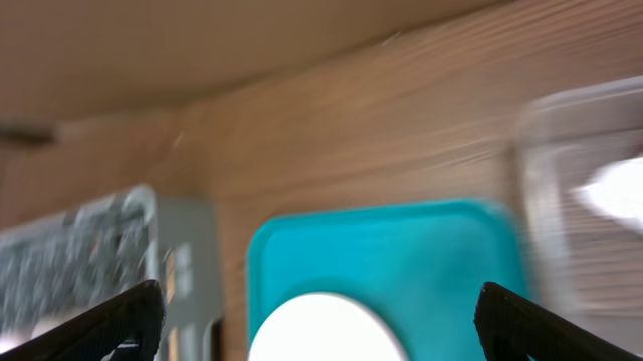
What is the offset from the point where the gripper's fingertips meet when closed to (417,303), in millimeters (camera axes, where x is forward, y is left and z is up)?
(240, -102, -93)

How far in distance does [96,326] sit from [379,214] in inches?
12.63

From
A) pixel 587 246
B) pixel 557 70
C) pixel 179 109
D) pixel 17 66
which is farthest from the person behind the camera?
pixel 179 109

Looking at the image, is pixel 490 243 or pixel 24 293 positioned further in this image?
pixel 24 293

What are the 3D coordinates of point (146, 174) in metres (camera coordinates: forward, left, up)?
(0.538, 0.286, 0.007)

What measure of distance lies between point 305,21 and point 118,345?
365 millimetres

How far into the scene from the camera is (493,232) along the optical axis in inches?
12.47

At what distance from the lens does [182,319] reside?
14.24 inches

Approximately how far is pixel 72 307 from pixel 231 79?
1.394ft

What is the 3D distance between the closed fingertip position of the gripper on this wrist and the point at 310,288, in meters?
0.305

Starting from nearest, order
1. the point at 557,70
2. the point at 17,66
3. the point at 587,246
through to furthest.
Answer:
the point at 587,246 < the point at 557,70 < the point at 17,66

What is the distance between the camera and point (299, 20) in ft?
1.192

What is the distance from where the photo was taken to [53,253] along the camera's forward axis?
54.0 cm

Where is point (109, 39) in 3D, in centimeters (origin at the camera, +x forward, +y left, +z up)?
(36.7, 23.8, 15.9)

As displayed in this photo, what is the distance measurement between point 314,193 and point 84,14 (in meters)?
0.307

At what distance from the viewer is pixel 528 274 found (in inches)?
11.81

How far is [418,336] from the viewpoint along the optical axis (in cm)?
32.9

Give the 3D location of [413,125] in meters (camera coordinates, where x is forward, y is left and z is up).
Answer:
(0.371, -0.108, 0.061)

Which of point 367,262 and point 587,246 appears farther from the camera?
point 367,262

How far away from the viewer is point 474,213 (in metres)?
0.327

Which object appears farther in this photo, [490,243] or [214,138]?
[214,138]

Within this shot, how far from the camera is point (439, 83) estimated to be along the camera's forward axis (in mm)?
367

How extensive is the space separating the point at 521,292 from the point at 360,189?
7.40 inches

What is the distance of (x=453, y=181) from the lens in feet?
1.124

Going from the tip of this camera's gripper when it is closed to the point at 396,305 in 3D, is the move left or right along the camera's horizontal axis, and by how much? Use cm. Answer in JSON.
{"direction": "right", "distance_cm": 8.2}

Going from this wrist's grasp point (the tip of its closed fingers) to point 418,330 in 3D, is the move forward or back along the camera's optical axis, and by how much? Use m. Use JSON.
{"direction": "forward", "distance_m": 0.235}

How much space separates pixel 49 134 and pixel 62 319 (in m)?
0.365
